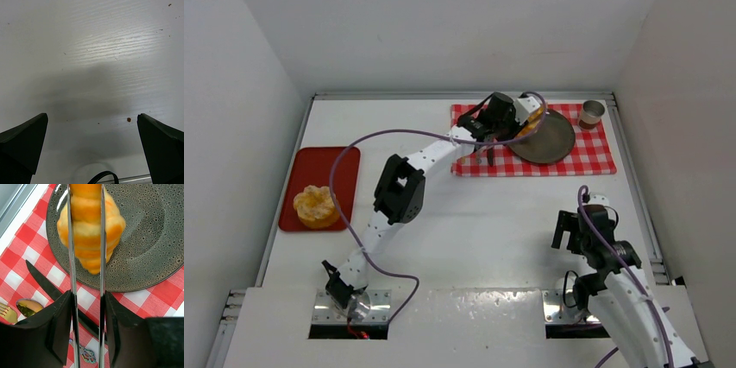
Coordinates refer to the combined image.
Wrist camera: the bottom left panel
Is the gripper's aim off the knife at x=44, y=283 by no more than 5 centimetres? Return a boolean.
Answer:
false
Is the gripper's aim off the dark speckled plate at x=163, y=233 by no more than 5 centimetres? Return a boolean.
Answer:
false
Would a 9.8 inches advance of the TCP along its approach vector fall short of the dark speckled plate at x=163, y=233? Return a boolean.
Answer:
false
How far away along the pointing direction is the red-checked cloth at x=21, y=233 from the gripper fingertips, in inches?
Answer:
6.6 inches
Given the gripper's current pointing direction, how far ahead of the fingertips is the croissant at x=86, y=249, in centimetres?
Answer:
5.7 centimetres
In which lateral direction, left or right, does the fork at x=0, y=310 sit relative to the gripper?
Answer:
left
